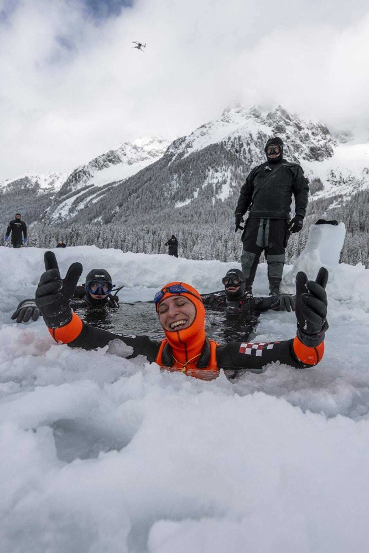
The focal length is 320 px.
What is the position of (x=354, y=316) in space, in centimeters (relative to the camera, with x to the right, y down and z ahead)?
(244, 58, 457)

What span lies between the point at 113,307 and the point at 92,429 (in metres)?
4.42

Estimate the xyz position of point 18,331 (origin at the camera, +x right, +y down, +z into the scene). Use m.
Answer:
(-1.42, 0.47, 2.71)

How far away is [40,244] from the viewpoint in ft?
198

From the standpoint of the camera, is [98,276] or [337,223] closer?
[98,276]

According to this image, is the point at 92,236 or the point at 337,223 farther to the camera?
the point at 92,236

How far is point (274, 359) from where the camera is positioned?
242 cm

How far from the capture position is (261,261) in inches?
1706

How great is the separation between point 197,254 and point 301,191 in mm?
52521

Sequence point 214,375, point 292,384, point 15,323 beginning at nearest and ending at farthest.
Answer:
point 292,384 < point 214,375 < point 15,323

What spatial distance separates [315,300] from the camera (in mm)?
1929

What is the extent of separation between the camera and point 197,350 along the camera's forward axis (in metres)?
2.69

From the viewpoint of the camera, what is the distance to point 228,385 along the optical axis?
1853mm

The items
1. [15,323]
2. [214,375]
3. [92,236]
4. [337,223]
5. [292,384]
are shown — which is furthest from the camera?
[92,236]

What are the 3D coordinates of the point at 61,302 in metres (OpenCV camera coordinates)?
(-0.92, 0.19, 2.39)

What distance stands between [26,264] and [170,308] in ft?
18.6

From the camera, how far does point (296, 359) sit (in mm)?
2264

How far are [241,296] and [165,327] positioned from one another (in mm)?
2981

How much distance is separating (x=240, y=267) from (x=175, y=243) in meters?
12.6

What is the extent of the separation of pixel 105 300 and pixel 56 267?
10.2ft

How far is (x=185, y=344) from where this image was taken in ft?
8.66

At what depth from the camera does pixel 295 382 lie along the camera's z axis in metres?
2.03

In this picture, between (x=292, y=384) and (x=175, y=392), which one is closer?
(x=175, y=392)
